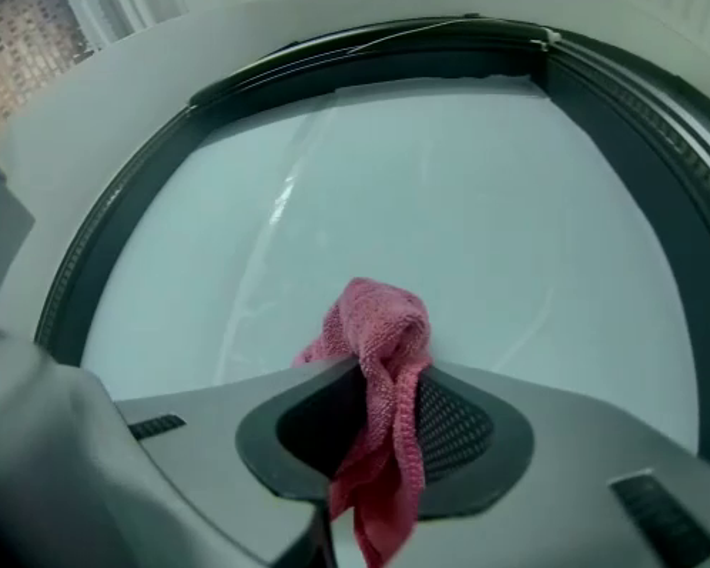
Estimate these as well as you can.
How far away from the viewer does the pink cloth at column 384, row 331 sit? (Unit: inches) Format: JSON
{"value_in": 3.7}
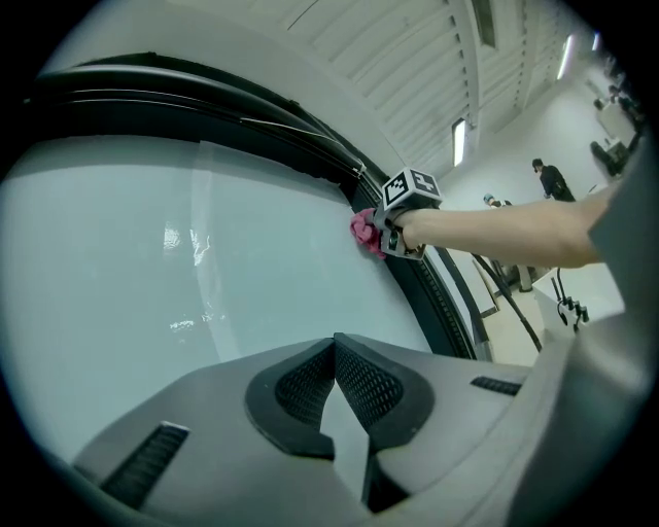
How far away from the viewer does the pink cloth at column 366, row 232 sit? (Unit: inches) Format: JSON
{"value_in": 14.6}
